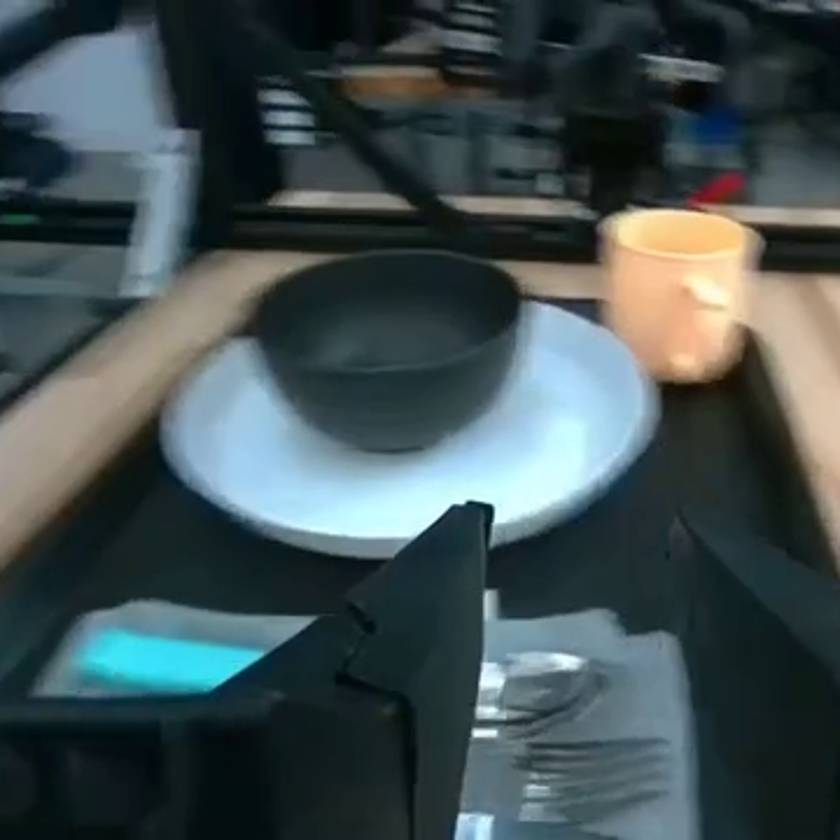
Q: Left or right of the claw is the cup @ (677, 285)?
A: Looks like right.
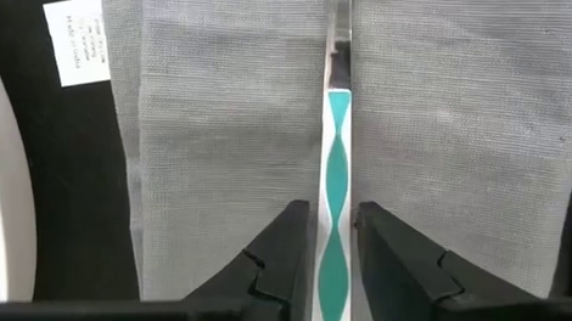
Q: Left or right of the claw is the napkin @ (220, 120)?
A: Looks like left.
